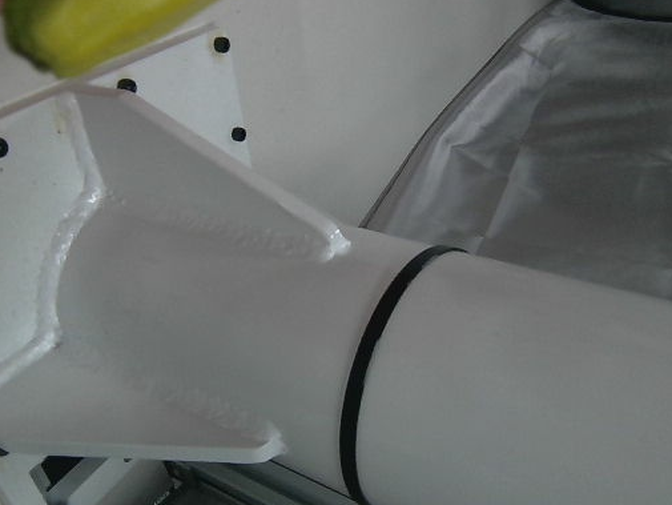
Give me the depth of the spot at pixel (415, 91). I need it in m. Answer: Approximately 0.692 metres.
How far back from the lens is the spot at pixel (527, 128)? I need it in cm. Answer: The depth is 78.1 centimetres.
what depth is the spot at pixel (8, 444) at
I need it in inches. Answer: The spot at pixel (8, 444) sits about 11.2 inches away.
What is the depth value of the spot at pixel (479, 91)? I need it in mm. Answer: Somewhere near 806 millimetres.
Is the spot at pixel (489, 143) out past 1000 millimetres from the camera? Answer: no
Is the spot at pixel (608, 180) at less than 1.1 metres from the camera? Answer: yes
